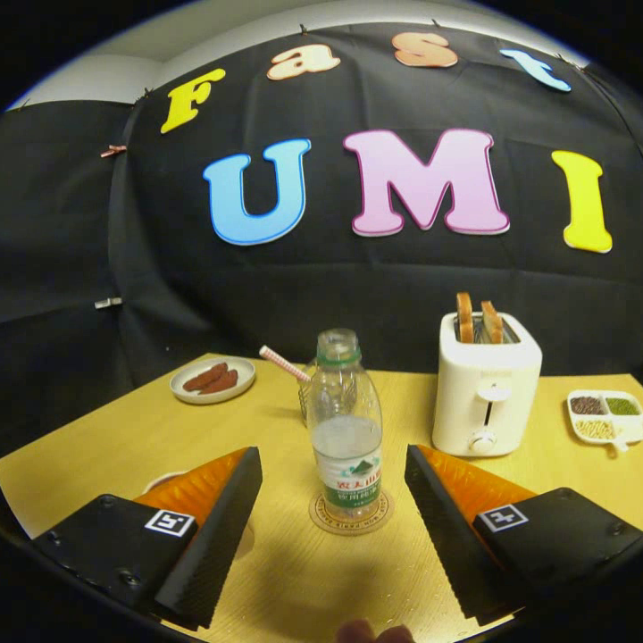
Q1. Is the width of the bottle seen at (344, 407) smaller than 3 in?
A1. yep

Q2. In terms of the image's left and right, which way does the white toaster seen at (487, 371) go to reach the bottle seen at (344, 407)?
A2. left

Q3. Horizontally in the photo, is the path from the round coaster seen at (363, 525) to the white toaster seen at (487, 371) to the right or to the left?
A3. right

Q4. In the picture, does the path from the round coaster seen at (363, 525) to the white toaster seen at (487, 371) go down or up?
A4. up

